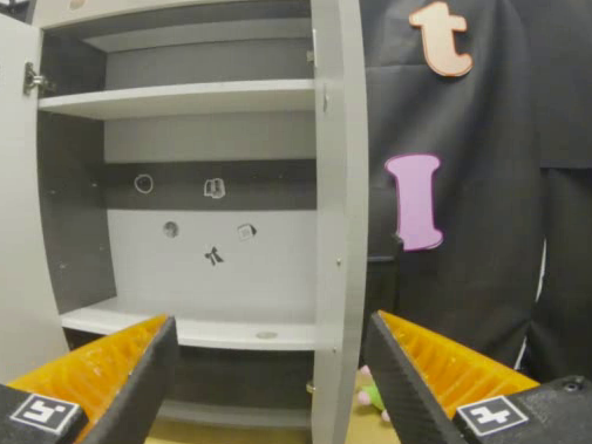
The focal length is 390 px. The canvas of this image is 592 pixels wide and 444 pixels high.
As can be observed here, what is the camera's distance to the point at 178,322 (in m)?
0.720

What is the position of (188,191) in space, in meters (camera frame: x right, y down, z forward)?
(-0.252, -0.078, 0.850)

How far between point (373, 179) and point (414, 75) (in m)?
0.386

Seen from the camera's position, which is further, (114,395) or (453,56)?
(453,56)

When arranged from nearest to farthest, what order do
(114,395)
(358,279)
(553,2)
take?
(114,395) < (358,279) < (553,2)

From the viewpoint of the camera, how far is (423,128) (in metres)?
1.050

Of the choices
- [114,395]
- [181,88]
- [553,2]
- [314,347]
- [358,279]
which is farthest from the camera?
[553,2]

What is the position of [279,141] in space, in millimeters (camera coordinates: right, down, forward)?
(-35, -203, 814)

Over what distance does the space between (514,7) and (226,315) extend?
57.10 inches

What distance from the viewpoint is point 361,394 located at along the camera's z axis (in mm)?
806

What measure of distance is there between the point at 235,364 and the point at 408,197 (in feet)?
2.280

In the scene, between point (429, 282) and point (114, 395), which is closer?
point (114, 395)

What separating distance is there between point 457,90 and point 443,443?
3.879 ft

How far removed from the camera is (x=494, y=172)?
107.1 centimetres

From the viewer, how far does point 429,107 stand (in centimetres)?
104.2

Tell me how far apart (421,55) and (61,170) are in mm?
1047

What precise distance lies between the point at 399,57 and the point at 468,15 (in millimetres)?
347

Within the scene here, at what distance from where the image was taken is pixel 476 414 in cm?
7.5

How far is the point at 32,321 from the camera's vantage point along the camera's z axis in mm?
519

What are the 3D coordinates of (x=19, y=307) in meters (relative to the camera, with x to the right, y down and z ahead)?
(-0.452, 0.180, 0.488)

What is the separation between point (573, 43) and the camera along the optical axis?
0.781 m

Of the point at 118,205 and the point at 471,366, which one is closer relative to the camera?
the point at 471,366

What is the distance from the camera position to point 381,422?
759mm
